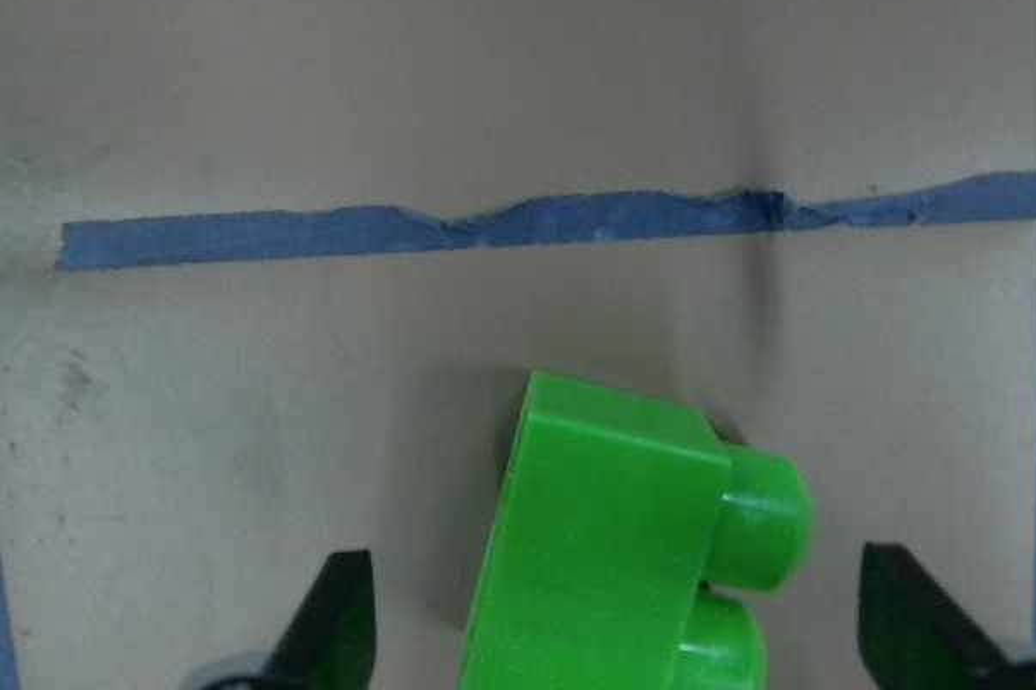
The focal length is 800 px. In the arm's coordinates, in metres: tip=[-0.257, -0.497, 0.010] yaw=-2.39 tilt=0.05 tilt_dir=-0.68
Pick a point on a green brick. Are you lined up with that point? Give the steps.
Green brick: at (603, 551)
Spot straight below the gripper: (612, 565)
Error right in the image ~ -0.002 m
Error up in the image ~ 0.011 m
Image right, in the arm's axes = (cos(yaw), sin(yaw)) = (cos(-2.39), sin(-2.39)) = (-0.731, -0.683)
Image up, in the arm's axes = (-sin(yaw), cos(yaw)) = (0.683, -0.731)
Move = error right * image right + error up * image up = -0.002 * (-0.731, -0.683) + 0.011 * (0.683, -0.731) = (0.009, -0.007) m
Target = tip + move = (-0.257, -0.497) + (0.009, -0.007) = (-0.248, -0.504) m
Length of the move = sqrt(0.009**2 + (-0.007)**2) = 0.011 m
Lined up (within 0.02 m)? 0.011 < 0.02, so yes
